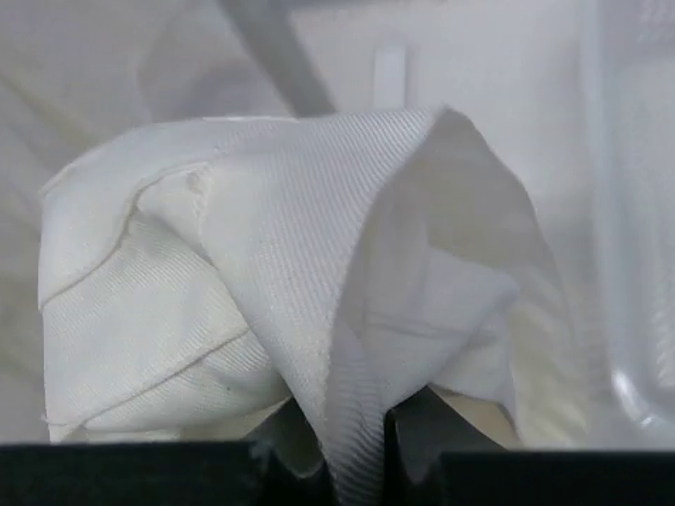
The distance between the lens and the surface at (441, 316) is 111 mm.
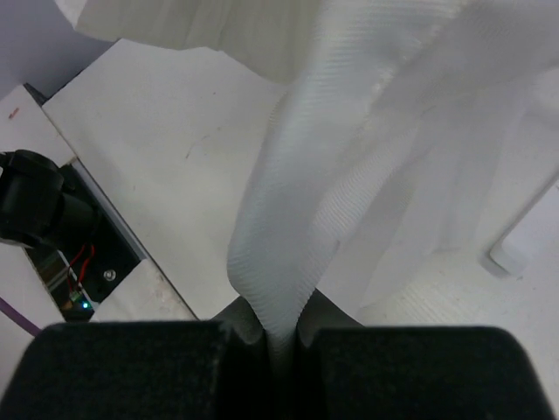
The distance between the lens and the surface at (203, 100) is 473 mm.
